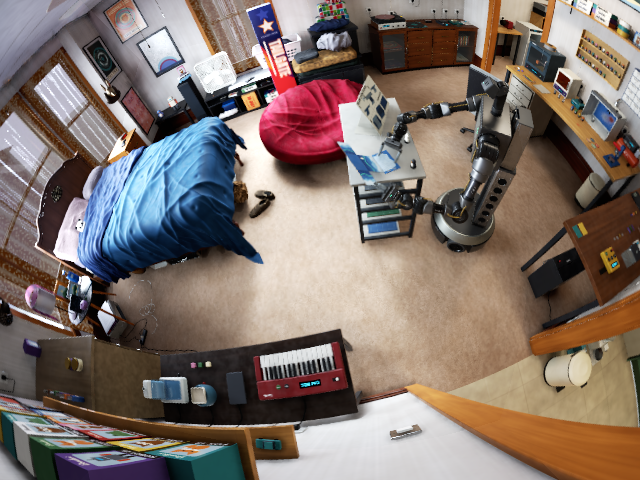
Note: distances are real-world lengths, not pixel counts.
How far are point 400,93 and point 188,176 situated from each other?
9.531 ft

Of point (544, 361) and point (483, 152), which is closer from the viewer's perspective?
point (483, 152)

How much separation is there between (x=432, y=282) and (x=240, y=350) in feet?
4.936

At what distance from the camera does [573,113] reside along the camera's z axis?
1.520m

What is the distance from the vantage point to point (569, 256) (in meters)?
1.373

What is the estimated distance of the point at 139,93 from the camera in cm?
320.1

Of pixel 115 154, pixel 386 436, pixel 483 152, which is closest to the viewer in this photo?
pixel 386 436

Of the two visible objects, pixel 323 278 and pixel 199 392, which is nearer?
pixel 199 392

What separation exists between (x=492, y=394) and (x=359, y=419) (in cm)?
126.8

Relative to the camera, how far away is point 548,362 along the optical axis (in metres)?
1.393

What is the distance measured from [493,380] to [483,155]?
159.8 centimetres

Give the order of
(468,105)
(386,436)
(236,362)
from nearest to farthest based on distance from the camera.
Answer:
(386,436) < (236,362) < (468,105)

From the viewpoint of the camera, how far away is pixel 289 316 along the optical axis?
6.818 ft

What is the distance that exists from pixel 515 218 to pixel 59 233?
475.5cm

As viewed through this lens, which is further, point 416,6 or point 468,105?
point 416,6

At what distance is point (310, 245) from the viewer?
7.691 feet

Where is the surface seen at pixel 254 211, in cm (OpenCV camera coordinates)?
(-65.2, -28.4, 258.7)

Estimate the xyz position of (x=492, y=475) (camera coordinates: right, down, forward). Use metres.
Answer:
(0.236, 0.322, 0.205)

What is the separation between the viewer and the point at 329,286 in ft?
6.997

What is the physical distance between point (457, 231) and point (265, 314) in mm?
1676

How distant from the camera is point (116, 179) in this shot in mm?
2347

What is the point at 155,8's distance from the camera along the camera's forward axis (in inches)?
84.46

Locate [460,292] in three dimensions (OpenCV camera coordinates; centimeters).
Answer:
(111.1, 41.5, 187.7)
